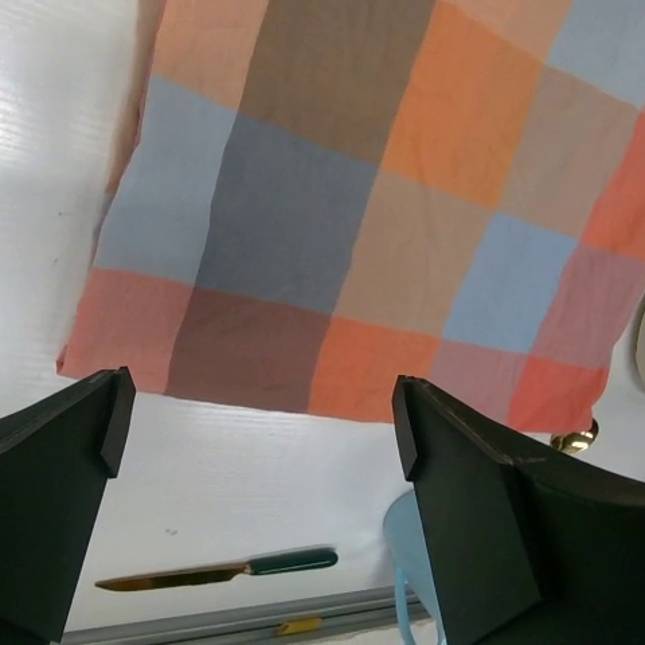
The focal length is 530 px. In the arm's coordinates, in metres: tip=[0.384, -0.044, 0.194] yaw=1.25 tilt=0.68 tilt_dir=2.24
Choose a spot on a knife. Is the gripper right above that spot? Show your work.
Knife: at (221, 571)
Spot straight below the gripper: (148, 264)
Gap right in the picture ≈ 0.040 m
Gap up in the picture ≈ -0.251 m
Picture right, in the arm's axes = (cos(yaw), sin(yaw)) = (cos(1.25), sin(1.25)) = (0.315, 0.949)
Picture up, in the arm's axes = (-sin(yaw), cos(yaw)) = (-0.949, 0.315)
Move = gap right * picture right + gap up * picture up = 0.040 * (0.315, 0.949) + (-0.251) * (-0.949, 0.315) = (0.251, -0.041) m
New position = tip + move = (0.384, -0.044) + (0.251, -0.041) = (0.635, -0.085) m
Length of the move = sqrt(0.251^2 + (-0.041)^2) = 0.254 m
Lined up (within 0.02 m)? 0.254 >= 0.02, so no
